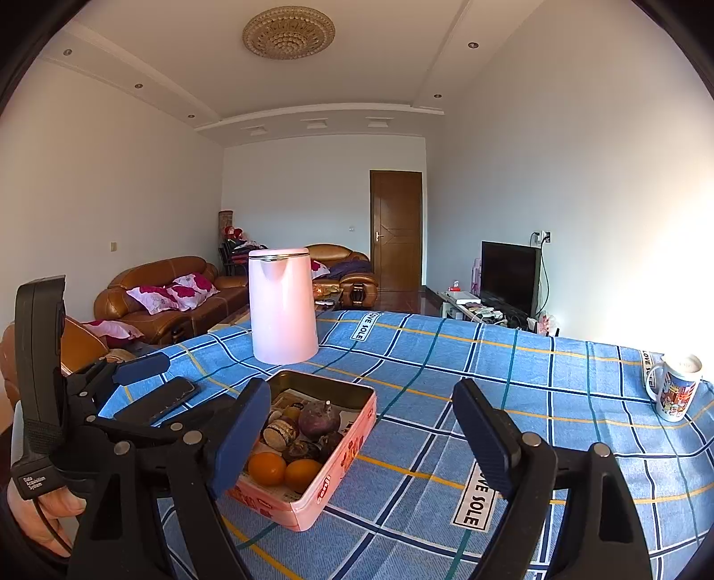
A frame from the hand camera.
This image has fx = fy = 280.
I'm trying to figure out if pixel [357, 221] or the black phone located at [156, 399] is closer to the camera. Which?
The black phone located at [156, 399].
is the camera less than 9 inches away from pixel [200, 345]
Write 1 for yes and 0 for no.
0
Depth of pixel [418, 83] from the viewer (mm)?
2355 millimeters.
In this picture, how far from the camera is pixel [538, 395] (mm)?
356 millimeters.
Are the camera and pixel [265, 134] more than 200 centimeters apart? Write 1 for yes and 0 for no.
1
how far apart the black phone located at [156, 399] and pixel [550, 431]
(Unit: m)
0.583 meters.
